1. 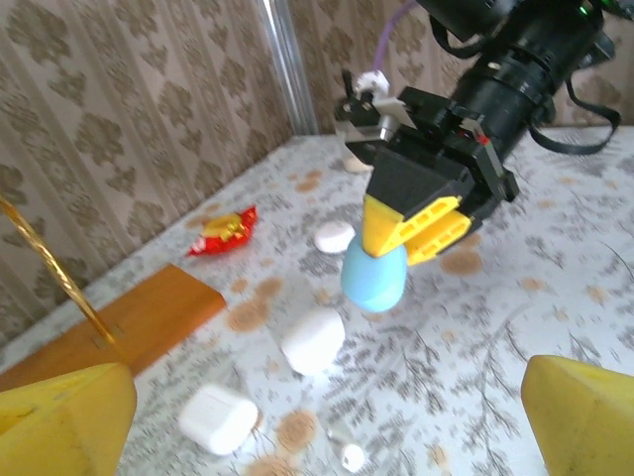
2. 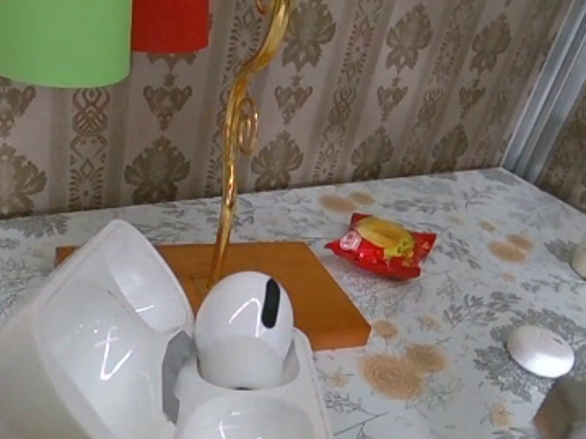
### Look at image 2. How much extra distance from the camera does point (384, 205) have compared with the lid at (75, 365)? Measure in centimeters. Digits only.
65.7

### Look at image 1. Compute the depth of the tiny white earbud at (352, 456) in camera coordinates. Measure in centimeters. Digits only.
24.2

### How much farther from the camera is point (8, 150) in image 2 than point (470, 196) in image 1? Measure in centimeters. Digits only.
24.6

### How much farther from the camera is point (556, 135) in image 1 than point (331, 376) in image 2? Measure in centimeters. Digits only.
12.8

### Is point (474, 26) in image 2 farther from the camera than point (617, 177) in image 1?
Yep.

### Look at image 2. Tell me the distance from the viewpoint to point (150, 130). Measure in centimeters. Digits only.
57.5

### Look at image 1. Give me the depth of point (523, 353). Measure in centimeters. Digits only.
28.3

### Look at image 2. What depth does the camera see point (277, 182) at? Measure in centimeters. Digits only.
70.2

